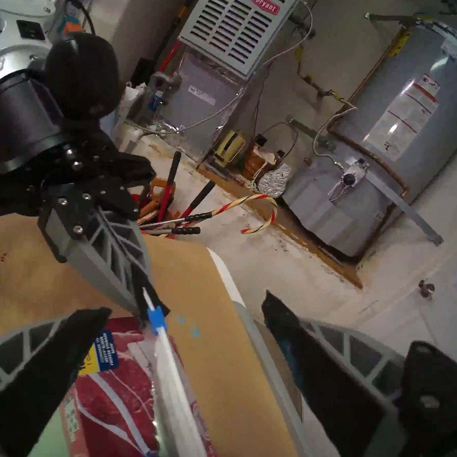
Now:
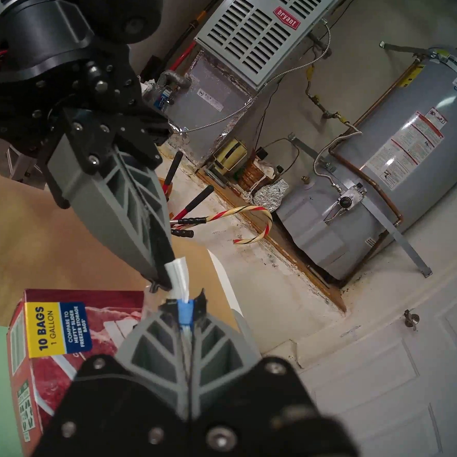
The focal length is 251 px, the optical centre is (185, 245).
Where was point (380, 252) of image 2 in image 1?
[391, 225]
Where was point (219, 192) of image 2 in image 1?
[222, 185]
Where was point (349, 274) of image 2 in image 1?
[362, 250]
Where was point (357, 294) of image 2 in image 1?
[372, 269]
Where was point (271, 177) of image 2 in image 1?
[273, 162]
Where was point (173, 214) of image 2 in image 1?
[179, 211]
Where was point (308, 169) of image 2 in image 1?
[309, 150]
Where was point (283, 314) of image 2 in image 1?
[300, 297]
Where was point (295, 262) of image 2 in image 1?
[306, 245]
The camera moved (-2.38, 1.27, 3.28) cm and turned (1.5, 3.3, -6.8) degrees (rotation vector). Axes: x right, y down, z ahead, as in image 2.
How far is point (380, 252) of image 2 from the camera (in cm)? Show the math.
In image 1: (391, 225)
Lens distortion: too large to triangulate
Depth by eye ≈ 138.7 cm
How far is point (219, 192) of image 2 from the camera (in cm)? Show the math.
In image 1: (222, 185)
Lens distortion: small
Without the rotation = (222, 185) rotated by (-1.5, -3.3, 6.8) degrees = (214, 196)
Parallax in x = 214 − 219 = -5 px, too small to triangulate
Depth by eye ≈ 122.7 cm
